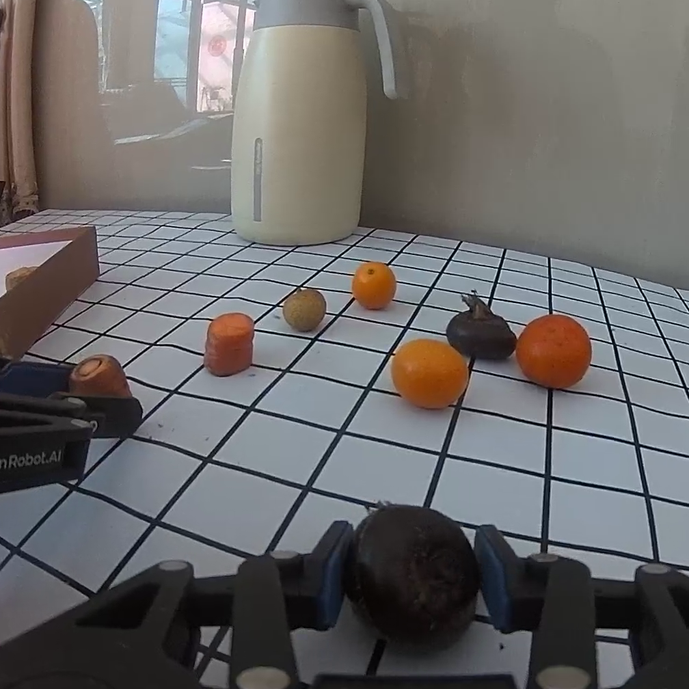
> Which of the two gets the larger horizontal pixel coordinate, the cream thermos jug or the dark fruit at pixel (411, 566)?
The dark fruit
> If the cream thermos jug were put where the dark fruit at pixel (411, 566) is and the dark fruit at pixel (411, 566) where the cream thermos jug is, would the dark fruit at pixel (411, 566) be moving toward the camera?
No
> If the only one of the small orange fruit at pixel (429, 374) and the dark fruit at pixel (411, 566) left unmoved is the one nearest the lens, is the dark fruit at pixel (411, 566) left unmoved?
Yes
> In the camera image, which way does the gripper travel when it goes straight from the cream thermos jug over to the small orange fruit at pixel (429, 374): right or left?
Right
